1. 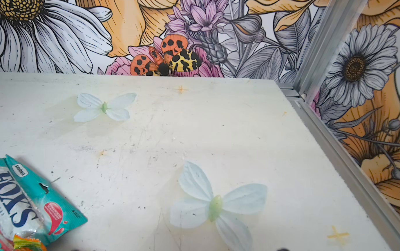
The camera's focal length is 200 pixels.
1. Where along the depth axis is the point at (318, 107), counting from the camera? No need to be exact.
457 mm
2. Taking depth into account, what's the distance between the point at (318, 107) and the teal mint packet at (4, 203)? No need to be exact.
535 mm
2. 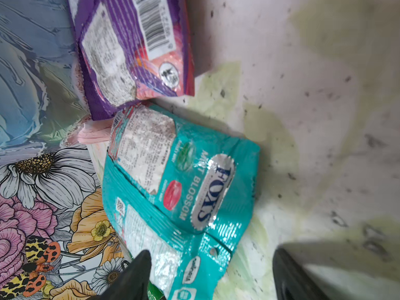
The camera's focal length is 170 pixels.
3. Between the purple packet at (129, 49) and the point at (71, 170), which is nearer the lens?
the purple packet at (129, 49)
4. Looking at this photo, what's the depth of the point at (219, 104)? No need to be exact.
94 mm
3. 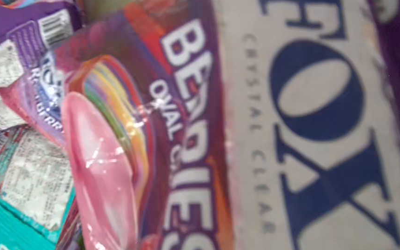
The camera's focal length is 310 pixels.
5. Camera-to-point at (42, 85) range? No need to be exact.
112 mm
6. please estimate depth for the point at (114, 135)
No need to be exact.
86 mm
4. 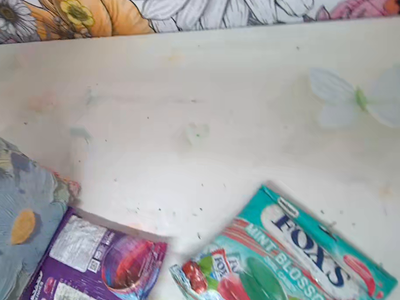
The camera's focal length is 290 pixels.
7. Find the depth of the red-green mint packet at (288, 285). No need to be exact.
291 mm
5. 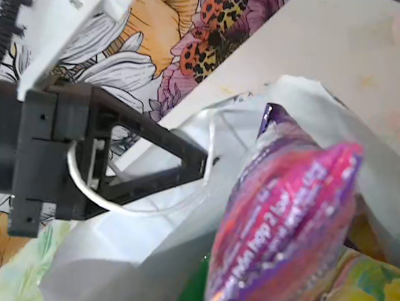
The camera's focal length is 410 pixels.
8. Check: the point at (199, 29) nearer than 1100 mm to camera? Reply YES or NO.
YES
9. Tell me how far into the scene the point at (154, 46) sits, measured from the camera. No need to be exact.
615 mm
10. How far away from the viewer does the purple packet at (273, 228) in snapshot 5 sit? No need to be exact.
87 mm
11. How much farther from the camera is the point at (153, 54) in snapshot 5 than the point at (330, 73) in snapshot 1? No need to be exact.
189 mm
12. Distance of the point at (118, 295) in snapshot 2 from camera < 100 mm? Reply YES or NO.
YES
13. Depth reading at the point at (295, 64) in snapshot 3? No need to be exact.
72 mm
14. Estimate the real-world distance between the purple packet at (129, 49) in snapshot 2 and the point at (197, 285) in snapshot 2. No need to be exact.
140 mm
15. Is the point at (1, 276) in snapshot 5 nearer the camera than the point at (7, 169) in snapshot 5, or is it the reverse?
the point at (7, 169) in snapshot 5
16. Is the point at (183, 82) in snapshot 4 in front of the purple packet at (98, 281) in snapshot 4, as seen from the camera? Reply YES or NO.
NO
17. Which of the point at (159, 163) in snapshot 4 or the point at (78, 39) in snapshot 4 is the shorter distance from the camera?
the point at (159, 163) in snapshot 4
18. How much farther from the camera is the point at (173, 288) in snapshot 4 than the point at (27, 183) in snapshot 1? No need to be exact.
142 mm
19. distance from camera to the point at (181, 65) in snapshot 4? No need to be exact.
463 mm
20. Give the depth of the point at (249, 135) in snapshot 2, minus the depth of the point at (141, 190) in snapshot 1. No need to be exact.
-128 mm
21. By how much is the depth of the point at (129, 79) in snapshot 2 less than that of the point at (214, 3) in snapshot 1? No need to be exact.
266 mm
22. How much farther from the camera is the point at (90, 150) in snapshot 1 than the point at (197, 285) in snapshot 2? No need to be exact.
137 mm
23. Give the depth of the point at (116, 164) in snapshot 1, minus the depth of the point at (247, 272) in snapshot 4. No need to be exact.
-57 mm
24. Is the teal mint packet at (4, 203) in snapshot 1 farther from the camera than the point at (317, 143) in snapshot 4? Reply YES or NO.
NO
